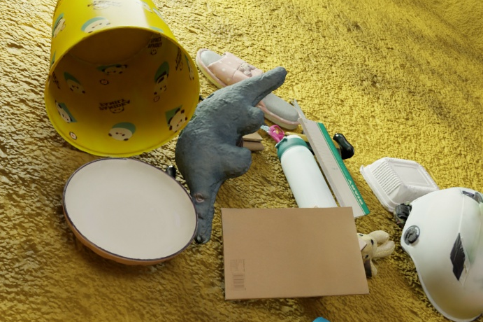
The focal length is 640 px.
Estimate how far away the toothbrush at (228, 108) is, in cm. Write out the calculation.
Opposite edges: (197, 106), (264, 119)
Actual span across the view ≈ 14.0 cm
Span in the image = √((264 - 197)² + (119 - 106)²) = 68 px
Depth = focal length · actual span / span in the image = 640 · 14.0 / 68 = 131.8 cm
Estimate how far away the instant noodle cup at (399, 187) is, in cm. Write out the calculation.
Opposite edges: (372, 191), (423, 166)
Actual span across the view ≈ 12.4 cm
Span in the image = √((423 - 372)² + (191 - 166)²) = 57 px
Depth = focal length · actual span / span in the image = 640 · 12.4 / 57 = 139.2 cm
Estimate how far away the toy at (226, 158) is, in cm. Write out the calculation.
Opposite edges: (286, 73), (195, 237)
Actual span across the view ≈ 30.5 cm
Span in the image = √((286 - 195)² + (237 - 73)²) = 188 px
Depth = focal length · actual span / span in the image = 640 · 30.5 / 188 = 103.8 cm
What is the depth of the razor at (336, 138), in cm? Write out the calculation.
Opposite edges: (287, 132), (350, 158)
Actual span across the view ≈ 14.3 cm
Span in the image = √((350 - 287)² + (158 - 132)²) = 68 px
Depth = focal length · actual span / span in the image = 640 · 14.3 / 68 = 134.6 cm
